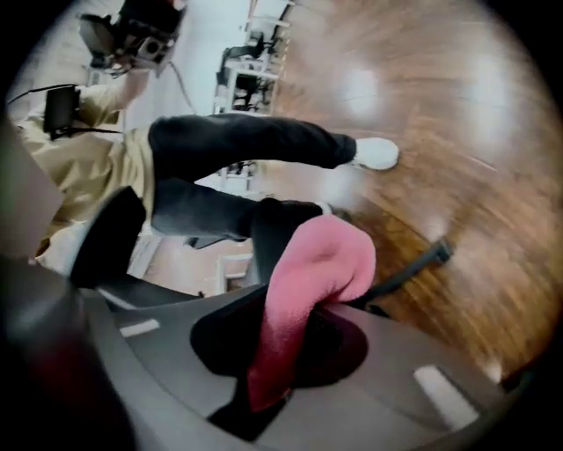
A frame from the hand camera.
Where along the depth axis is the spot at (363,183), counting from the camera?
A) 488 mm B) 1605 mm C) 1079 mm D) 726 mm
A)

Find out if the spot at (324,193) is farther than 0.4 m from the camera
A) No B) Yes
B)

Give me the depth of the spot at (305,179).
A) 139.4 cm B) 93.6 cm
B)

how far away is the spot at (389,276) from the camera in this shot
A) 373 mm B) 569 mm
A)

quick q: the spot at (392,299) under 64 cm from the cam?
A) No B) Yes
B)

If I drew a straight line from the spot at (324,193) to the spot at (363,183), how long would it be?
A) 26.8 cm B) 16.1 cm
A)

